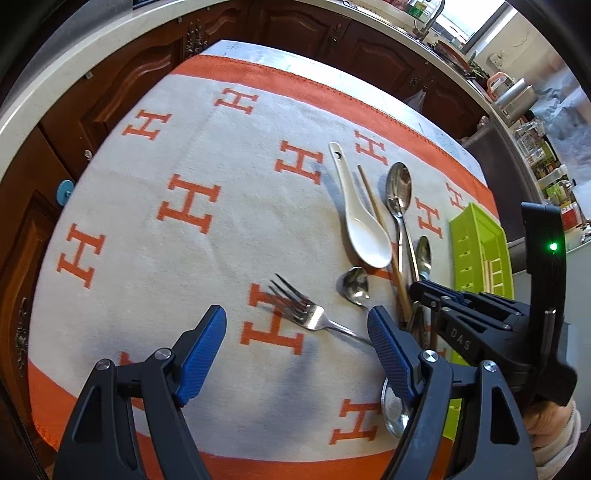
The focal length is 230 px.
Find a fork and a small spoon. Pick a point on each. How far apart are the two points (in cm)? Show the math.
Fork: pixel (296, 307), depth ≈ 16.5 cm
Small spoon: pixel (354, 287), depth ≈ 17.3 cm
Offset in the image plane ≈ 4.7 cm
Depth offset = 17.3 - 16.5 = 0.8 cm
Straight-line distance = √(offset in the image plane² + depth offset²) = √(4.7² + 0.8²) = 4.8 cm
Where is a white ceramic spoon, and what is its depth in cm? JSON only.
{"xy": [370, 240], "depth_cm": 19.5}
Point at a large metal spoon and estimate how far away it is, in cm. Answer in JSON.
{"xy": [399, 185], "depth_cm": 21.7}
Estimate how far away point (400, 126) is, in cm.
30.2
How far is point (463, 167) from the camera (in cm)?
34.2
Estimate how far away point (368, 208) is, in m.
0.22
